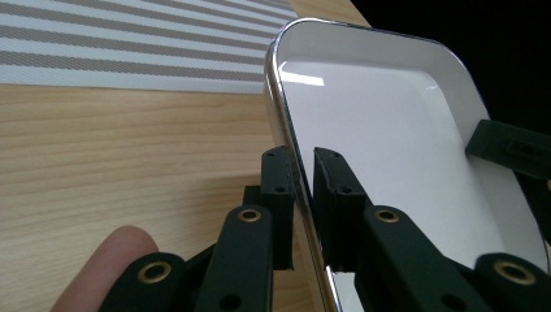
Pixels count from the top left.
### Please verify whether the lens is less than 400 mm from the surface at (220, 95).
yes

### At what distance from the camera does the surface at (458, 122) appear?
About 187 mm.

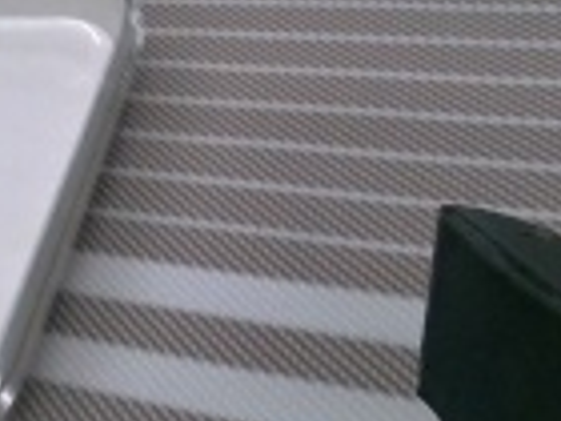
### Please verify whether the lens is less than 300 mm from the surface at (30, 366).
yes

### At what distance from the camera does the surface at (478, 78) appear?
About 226 mm.

